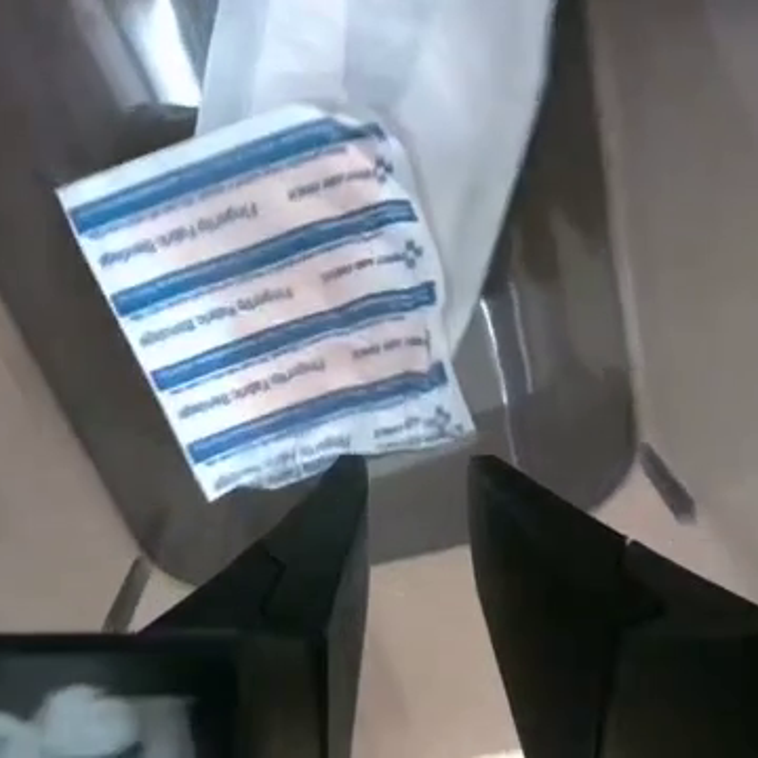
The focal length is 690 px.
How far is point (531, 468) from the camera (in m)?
0.158
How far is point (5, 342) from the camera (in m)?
0.145
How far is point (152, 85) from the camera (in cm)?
12.2
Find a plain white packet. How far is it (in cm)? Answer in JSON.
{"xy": [434, 64], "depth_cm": 11.3}
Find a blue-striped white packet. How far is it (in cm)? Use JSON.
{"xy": [255, 241], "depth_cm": 12.3}
